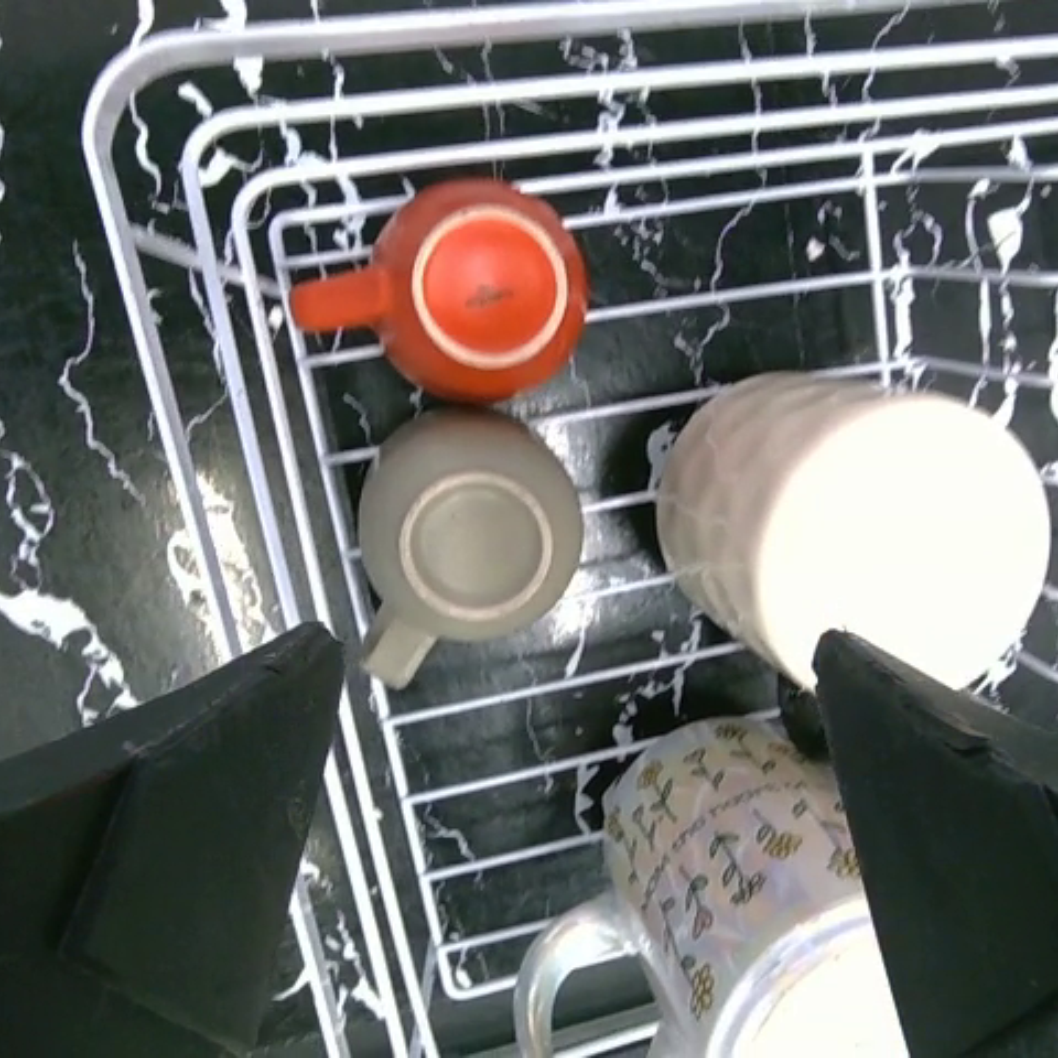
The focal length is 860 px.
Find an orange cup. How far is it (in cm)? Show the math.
Position in the image: (470, 287)
Endpoints: (377, 243), (577, 341)
Apparent size = √((577 - 377)² + (341 - 243)²) = 223 px
Actual size ≈ 5.7 cm
Distance from the camera = focal length × actual size / apparent size = 860 × 5.7 / 223 = 22.0 cm
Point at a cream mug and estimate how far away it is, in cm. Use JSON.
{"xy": [823, 505], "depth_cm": 20.6}
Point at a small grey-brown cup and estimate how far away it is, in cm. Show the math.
Position in the image: (470, 508)
Endpoints: (466, 408), (474, 639)
Apparent size = √((474 - 466)² + (639 - 408)²) = 231 px
Actual size ≈ 6.5 cm
Distance from the camera = focal length × actual size / apparent size = 860 × 6.5 / 231 = 24.2 cm
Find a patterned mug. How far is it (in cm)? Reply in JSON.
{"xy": [735, 898], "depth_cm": 21.5}
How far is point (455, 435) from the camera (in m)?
0.232
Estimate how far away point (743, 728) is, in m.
0.297
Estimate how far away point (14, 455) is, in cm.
26.6
